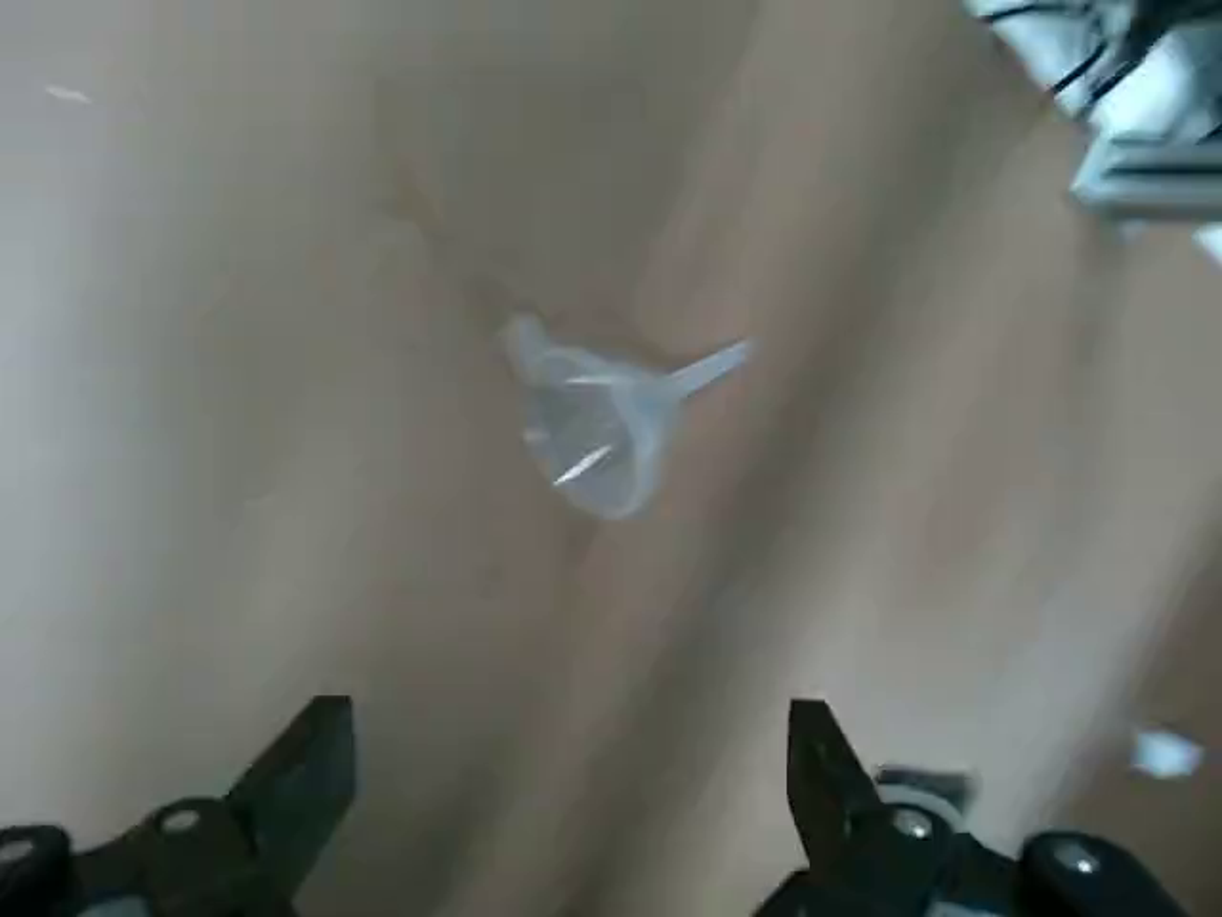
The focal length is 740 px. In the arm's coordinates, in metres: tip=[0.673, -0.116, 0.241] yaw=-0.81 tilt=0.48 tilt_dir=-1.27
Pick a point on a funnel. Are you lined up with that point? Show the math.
Funnel: at (600, 415)
Where the gripper would land: (400, 427)
Gap right in the picture ≈ 0.106 m
Gap up in the picture ≈ -0.007 m
Picture right, in the arm's axes = (cos(yaw), sin(yaw)) = (cos(-0.81), sin(-0.81)) = (0.689, -0.724)
Picture up, in the arm's axes = (-sin(yaw), cos(yaw)) = (0.724, 0.689)
Move = gap right * picture right + gap up * picture up = 0.106 * (0.689, -0.724) + (-0.007) * (0.724, 0.689) = (0.068, -0.082) m
New position = tip + move = (0.673, -0.116) + (0.068, -0.082) = (0.741, -0.198) m
Distance to move = sqrt(0.068^2 + (-0.082)^2) = 0.107 m
Lined up (within 0.02 m)? 0.107 >= 0.02, so no
